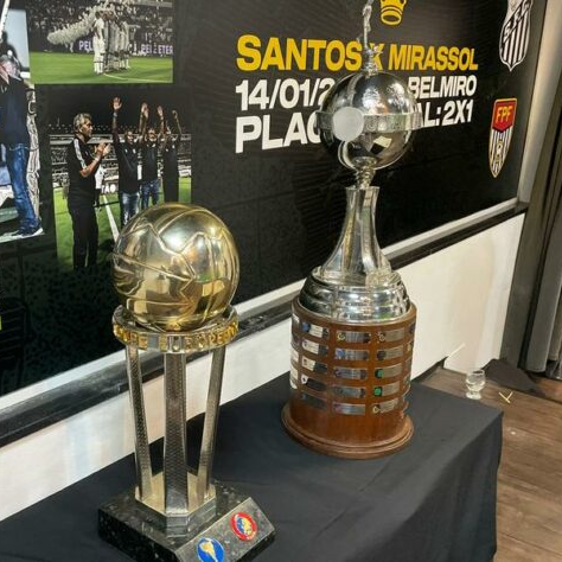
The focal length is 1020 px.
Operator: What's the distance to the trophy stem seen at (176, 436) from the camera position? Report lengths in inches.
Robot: Estimated at 70.7 inches.
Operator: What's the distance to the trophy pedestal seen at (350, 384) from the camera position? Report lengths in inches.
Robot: Estimated at 81.7 inches.
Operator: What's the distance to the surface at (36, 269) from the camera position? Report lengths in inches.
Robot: Estimated at 78.6 inches.
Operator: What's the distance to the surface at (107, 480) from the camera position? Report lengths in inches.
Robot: Estimated at 81.1 inches.
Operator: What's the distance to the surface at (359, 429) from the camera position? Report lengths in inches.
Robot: Estimated at 83.1 inches.
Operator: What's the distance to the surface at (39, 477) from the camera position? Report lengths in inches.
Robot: Estimated at 81.8 inches.
